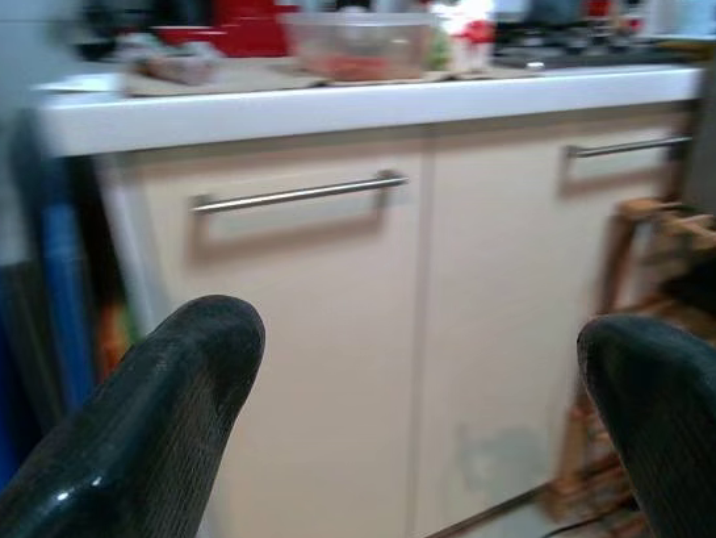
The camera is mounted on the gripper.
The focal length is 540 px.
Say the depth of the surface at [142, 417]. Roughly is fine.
Depth: 6 cm.
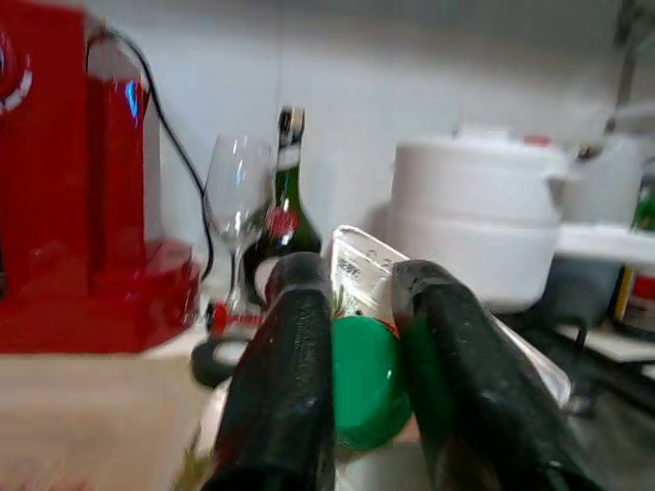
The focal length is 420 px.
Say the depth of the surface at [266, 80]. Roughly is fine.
Depth: 57 cm.
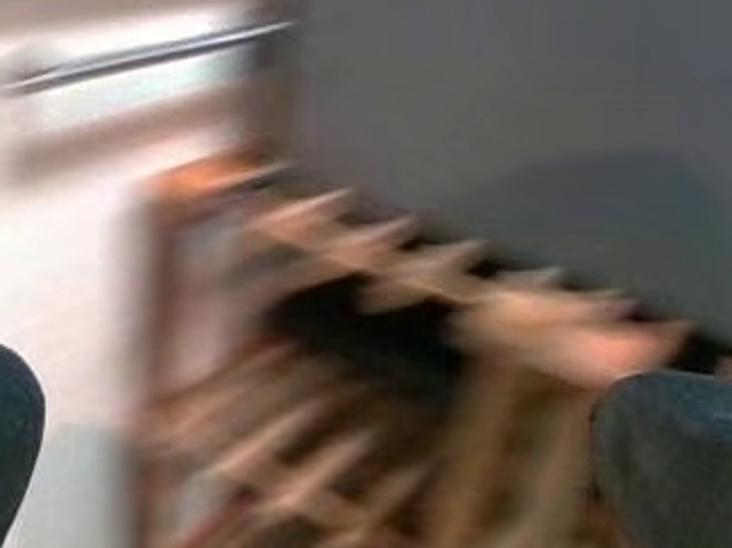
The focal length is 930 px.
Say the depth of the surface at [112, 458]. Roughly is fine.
Depth: 64 cm.
